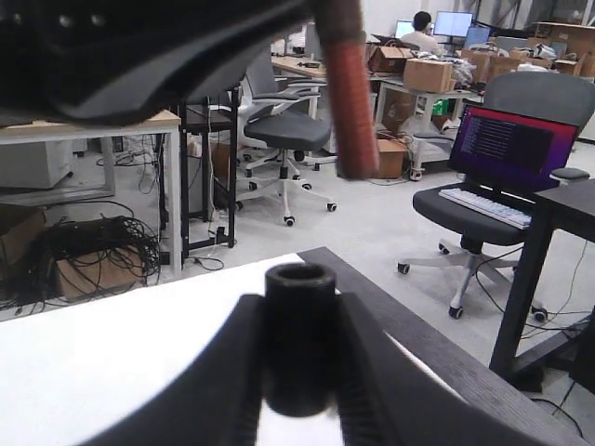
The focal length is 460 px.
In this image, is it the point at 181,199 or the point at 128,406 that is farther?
the point at 181,199

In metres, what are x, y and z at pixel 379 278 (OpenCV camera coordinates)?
(0.379, 0.353, 2.106)

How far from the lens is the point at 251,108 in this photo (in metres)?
2.38

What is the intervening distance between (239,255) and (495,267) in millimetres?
1155

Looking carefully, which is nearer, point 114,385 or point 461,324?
point 114,385

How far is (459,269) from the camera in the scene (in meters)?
2.23

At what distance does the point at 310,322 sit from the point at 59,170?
2966mm

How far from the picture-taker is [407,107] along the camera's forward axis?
3502 millimetres

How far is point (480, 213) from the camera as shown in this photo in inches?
68.76

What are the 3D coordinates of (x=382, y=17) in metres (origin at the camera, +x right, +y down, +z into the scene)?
(0.850, -1.849, 4.595)

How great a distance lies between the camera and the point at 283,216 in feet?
8.40

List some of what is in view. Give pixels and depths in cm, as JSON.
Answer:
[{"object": "sleeve", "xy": [299, 353], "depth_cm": 10.4}]

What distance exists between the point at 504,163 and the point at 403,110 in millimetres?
1708

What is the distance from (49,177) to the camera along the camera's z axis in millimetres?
2608

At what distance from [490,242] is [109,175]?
213.2cm

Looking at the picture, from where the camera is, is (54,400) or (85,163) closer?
(54,400)

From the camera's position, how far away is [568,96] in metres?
1.75

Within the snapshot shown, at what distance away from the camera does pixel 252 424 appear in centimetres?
9.4
